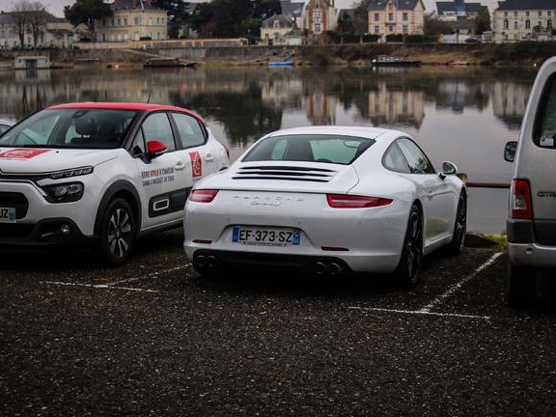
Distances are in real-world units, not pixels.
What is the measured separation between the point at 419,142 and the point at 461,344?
32.1 m

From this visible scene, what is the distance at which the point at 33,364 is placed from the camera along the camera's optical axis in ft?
17.1

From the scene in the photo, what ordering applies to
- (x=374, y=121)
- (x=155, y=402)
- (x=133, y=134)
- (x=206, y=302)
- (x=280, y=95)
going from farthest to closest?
(x=280, y=95)
(x=374, y=121)
(x=133, y=134)
(x=206, y=302)
(x=155, y=402)

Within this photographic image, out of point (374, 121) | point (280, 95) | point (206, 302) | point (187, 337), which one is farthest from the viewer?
point (280, 95)

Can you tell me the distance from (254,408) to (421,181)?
3956 millimetres

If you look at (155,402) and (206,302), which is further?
(206,302)

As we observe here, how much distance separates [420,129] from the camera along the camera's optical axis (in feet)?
144

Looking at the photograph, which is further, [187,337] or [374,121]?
[374,121]

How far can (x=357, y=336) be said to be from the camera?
230 inches

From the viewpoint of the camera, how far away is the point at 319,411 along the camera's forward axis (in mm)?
4441

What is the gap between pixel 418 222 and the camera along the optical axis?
7.60m

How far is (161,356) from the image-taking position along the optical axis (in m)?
5.38

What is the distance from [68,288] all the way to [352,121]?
4210 centimetres

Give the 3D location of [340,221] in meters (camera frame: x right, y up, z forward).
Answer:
(0.47, -0.10, 6.73)

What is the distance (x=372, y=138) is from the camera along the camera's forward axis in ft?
25.6

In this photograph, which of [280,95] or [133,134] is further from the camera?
[280,95]

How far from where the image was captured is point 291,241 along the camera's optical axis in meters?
6.86

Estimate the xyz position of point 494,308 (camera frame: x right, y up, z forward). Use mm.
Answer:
(1622, -748, 6649)

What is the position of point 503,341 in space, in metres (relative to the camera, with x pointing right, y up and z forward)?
(1.45, -0.86, 5.73)

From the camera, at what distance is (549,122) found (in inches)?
240

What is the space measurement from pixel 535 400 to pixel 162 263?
486 centimetres

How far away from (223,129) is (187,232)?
3543cm

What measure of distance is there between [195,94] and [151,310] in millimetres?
66466
